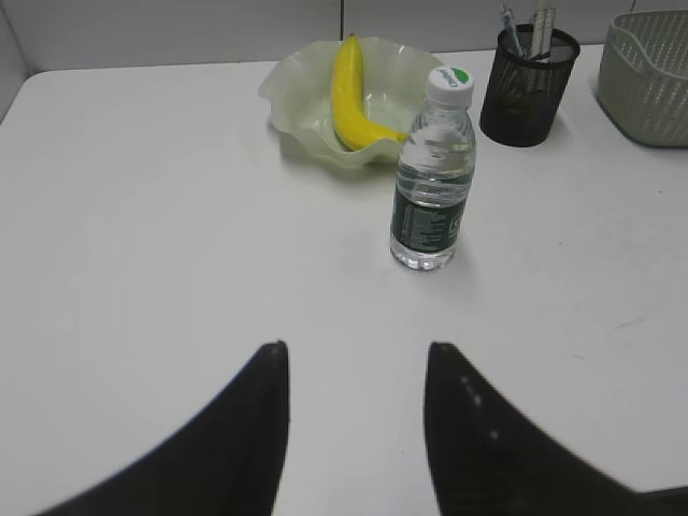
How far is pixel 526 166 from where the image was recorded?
1.819ft

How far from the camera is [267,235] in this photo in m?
0.479

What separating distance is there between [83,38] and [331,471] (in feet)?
1.928

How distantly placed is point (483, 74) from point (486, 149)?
6.21 inches

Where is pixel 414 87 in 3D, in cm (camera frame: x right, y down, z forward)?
(8.1, -17.5, 61.2)

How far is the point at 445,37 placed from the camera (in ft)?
2.307

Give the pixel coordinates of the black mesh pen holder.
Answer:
(526,86)

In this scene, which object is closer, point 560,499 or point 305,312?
point 560,499

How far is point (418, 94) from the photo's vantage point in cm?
60.7

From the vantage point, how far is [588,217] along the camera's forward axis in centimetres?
50.3

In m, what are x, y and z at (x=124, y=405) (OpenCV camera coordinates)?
(-0.151, 0.115, 0.366)

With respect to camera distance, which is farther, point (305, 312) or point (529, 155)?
point (529, 155)

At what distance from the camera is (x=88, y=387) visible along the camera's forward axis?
37.5 centimetres

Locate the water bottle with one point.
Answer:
[433, 183]

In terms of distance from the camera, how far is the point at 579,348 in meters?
0.405

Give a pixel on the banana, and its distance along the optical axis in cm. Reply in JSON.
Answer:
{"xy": [350, 90], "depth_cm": 57.5}

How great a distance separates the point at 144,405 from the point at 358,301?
0.174 metres

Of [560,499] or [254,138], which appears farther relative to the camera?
[254,138]

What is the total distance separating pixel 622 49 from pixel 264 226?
0.421m

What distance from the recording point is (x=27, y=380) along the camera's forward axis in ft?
1.241

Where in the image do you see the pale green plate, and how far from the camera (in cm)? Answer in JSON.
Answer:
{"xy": [284, 90], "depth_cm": 58.2}
